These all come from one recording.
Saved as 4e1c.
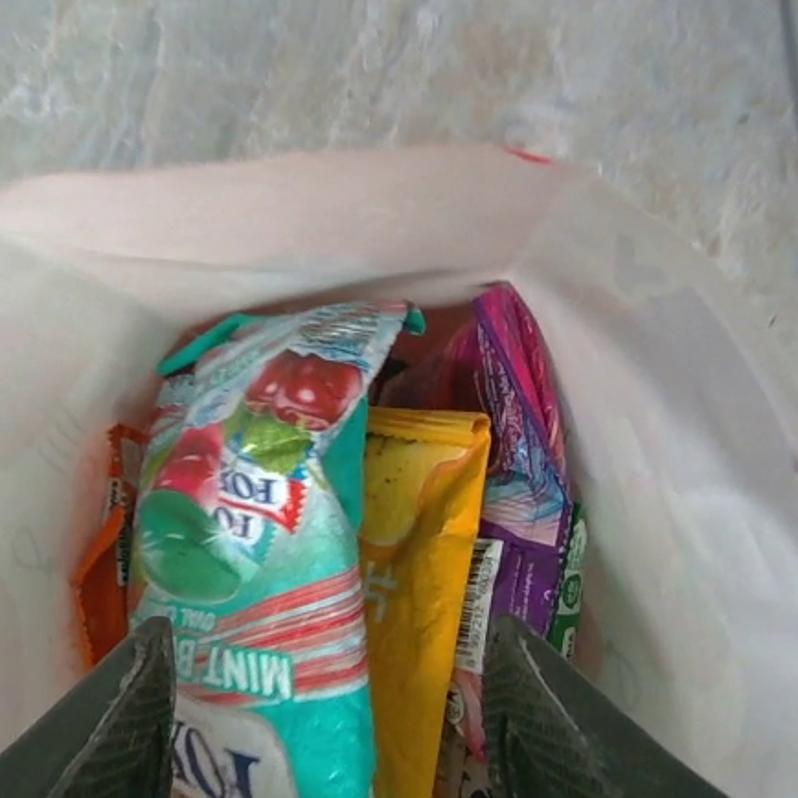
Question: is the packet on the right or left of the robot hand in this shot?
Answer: left

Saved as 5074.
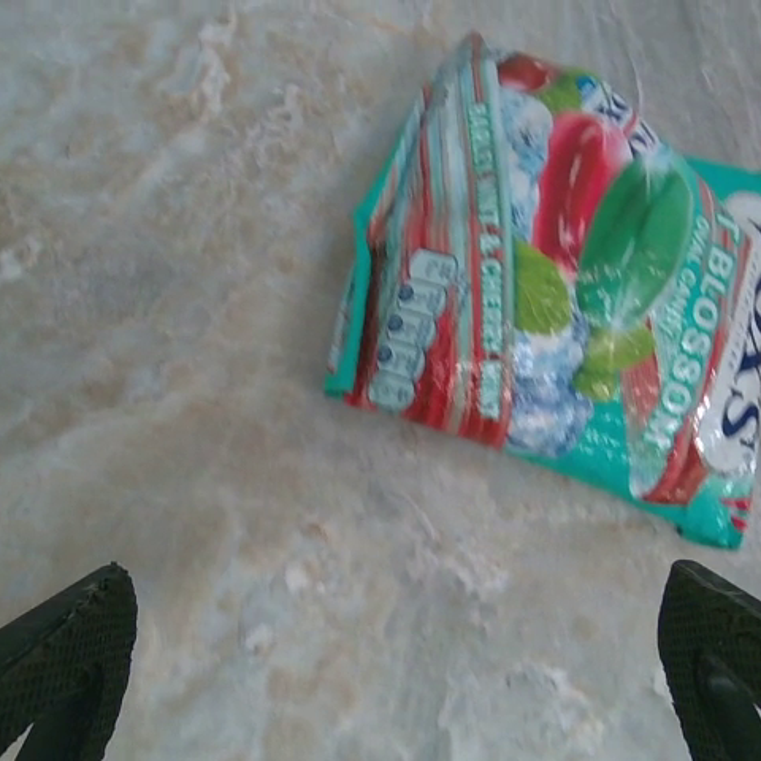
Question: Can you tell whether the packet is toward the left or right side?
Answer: right

